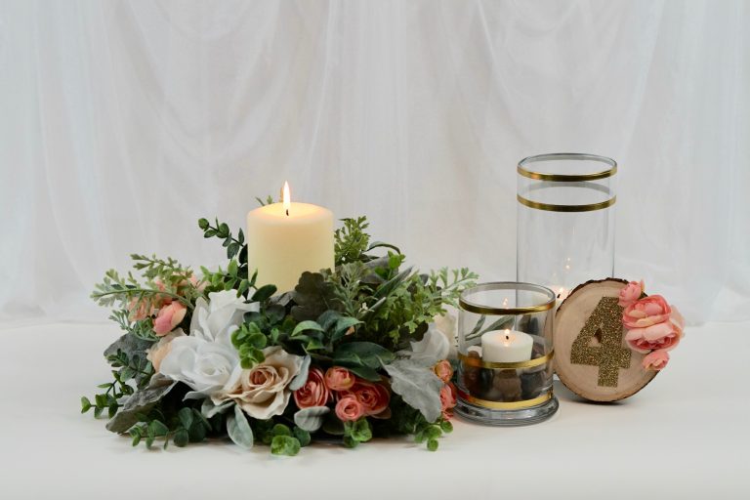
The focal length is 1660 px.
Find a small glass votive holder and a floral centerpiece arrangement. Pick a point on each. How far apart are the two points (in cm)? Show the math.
Small glass votive holder: at (506, 354), depth ≈ 144.5 cm
Floral centerpiece arrangement: at (280, 349), depth ≈ 141.2 cm
Difference in the image plane ≈ 19.5 cm
Depth difference = 144.5 - 141.2 = 3.3 cm
Total distance = √(difference in the image plane² + depth difference²) = √(19.5² + 3.3²) = 19.8 cm
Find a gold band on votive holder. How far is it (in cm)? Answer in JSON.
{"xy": [506, 365], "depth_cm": 144.6}
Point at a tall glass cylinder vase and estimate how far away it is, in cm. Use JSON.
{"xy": [565, 220], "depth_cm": 160.6}
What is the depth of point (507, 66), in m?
1.889
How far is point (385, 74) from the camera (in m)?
1.841
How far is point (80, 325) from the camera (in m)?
1.817
